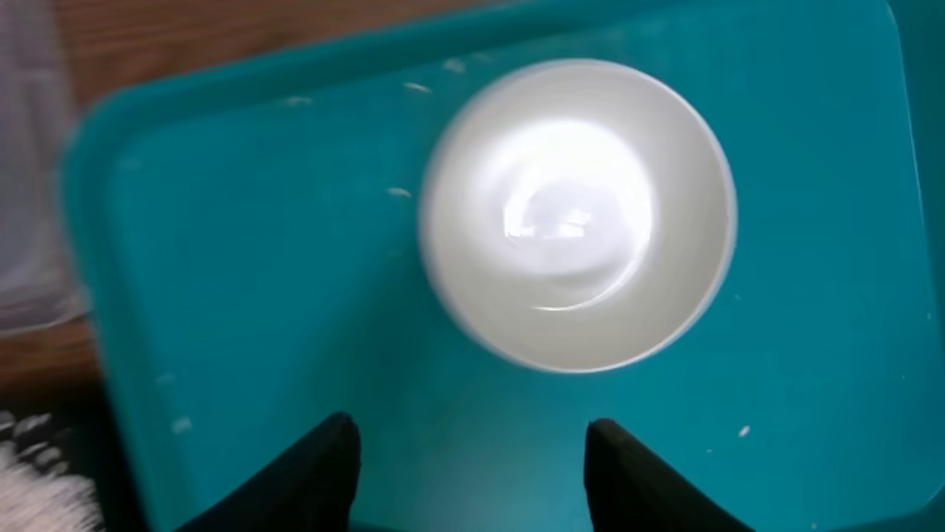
width of the bowl in scene: 0.143 m.
the teal tray distance to camera: 0.218 m.
Distance (the bowl @ x=579, y=216, the teal tray @ x=244, y=164): 0.155 m.
